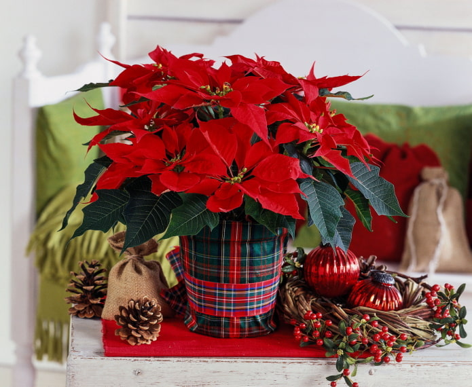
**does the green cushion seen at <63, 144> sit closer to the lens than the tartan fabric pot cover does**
No

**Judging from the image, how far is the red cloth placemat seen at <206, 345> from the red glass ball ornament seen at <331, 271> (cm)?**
~19.4 centimeters

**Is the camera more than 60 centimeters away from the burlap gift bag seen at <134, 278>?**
Yes

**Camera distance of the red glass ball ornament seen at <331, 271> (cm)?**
~117.9 centimeters

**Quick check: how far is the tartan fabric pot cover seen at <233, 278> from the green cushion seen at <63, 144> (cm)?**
~104.0 centimeters

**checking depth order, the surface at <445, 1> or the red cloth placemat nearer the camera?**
The red cloth placemat

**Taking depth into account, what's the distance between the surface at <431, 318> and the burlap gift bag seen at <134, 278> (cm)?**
~39.5 centimeters

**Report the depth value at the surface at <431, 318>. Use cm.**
~116.3 centimeters

